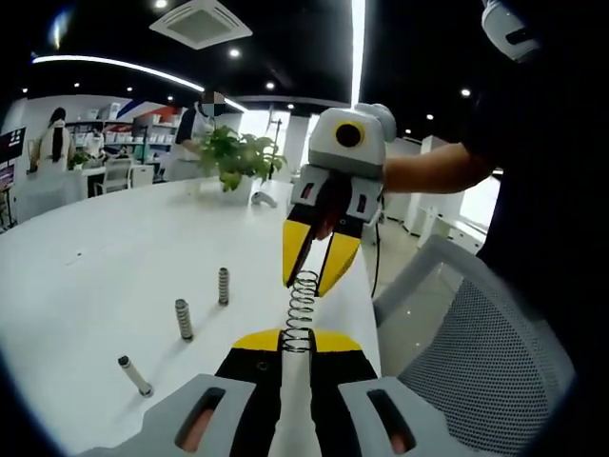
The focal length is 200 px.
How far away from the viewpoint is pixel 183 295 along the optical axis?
25.2 centimetres

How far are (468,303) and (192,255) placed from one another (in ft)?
1.547

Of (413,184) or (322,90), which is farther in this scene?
(322,90)

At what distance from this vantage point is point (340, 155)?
17.9cm

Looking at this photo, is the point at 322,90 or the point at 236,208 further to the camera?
the point at 322,90

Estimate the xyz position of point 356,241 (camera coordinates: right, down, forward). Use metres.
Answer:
(0.038, 0.004, 0.139)

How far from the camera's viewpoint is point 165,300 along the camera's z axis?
0.230 metres

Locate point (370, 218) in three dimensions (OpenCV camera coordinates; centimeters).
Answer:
(5.6, -1.4, 15.6)

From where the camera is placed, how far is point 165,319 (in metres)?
0.199

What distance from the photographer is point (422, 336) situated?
226mm

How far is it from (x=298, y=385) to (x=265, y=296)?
0.510 ft

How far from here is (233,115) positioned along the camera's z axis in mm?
4703

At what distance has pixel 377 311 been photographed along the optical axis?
338mm

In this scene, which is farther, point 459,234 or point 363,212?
point 459,234

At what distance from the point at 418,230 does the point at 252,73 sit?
16.852ft

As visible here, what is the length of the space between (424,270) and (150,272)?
0.463m

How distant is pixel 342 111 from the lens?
0.154m
